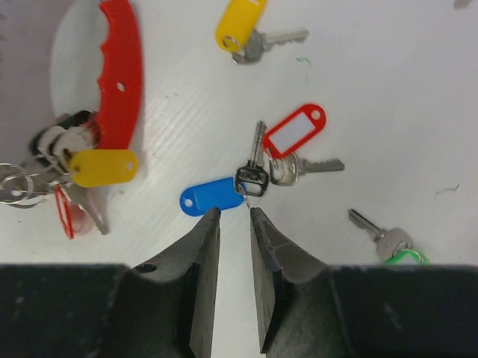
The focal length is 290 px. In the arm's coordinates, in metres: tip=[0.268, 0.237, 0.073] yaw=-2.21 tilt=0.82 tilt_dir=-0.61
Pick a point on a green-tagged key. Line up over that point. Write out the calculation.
Green-tagged key: at (396, 250)
Spot straight below the gripper: (238, 198)
Gap right in the image ≈ 0.114 m
Gap up in the image ≈ -0.037 m
Image right, in the arm's axes = (cos(yaw), sin(yaw)) = (cos(-2.21), sin(-2.21)) = (-0.597, -0.803)
Image up, in the arm's axes = (-sin(yaw), cos(yaw)) = (0.803, -0.597)
Move = gap right × image right + gap up × image up = 0.114 × (-0.597, -0.803) + (-0.037) × (0.803, -0.597) = (-0.098, -0.069) m
Goal = tip + move = (0.268, 0.237) + (-0.098, -0.069) = (0.170, 0.168) m
Length of the move = √((-0.098)² + (-0.069)²) = 0.120 m
Lined up already (within 0.02 m)? 0.120 ≥ 0.02, so no
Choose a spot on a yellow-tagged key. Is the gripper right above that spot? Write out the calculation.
Yellow-tagged key: at (240, 22)
Spot straight below the gripper: (238, 198)
Gap right in the image ≈ 0.002 m
Gap up in the image ≈ 0.118 m
Image right, in the arm's axes = (cos(yaw), sin(yaw)) = (cos(-2.21), sin(-2.21)) = (-0.597, -0.803)
Image up, in the arm's axes = (-sin(yaw), cos(yaw)) = (0.803, -0.597)
Move = gap right × image right + gap up × image up = 0.002 × (-0.597, -0.803) + 0.118 × (0.803, -0.597) = (0.094, -0.072) m
Goal = tip + move = (0.268, 0.237) + (0.094, -0.072) = (0.362, 0.165) m
Length of the move = √(0.094² + (-0.072)²) = 0.118 m
Lined up (within 0.02 m)? 0.118 ≥ 0.02, so no
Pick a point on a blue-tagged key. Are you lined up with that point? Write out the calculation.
Blue-tagged key: at (213, 196)
Spot straight below the gripper: (238, 198)
Gap right in the image ≈ -0.018 m
Gap up in the image ≈ 0.000 m
Image right, in the arm's axes = (cos(yaw), sin(yaw)) = (cos(-2.21), sin(-2.21)) = (-0.597, -0.803)
Image up, in the arm's axes = (-sin(yaw), cos(yaw)) = (0.803, -0.597)
Move = gap right × image right + gap up × image up = -0.018 × (-0.597, -0.803) + 0.000 × (0.803, -0.597) = (0.011, 0.014) m
Goal = tip + move = (0.268, 0.237) + (0.011, 0.014) = (0.279, 0.251) m
Length of the move = √(0.011² + 0.014²) = 0.018 m
Lined up (within 0.02 m)? 0.018 < 0.02, so yes
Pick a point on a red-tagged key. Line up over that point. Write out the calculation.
Red-tagged key: at (295, 130)
Spot straight below the gripper: (238, 198)
Gap right in the image ≈ 0.040 m
Gap up in the image ≈ 0.047 m
Image right, in the arm's axes = (cos(yaw), sin(yaw)) = (cos(-2.21), sin(-2.21)) = (-0.597, -0.803)
Image up, in the arm's axes = (-sin(yaw), cos(yaw)) = (0.803, -0.597)
Move = gap right × image right + gap up × image up = 0.040 × (-0.597, -0.803) + 0.047 × (0.803, -0.597) = (0.014, -0.060) m
Goal = tip + move = (0.268, 0.237) + (0.014, -0.060) = (0.282, 0.177) m
Length of the move = √(0.014² + (-0.060)²) = 0.062 m
Lined up already (within 0.02 m)? 0.062 ≥ 0.02, so no
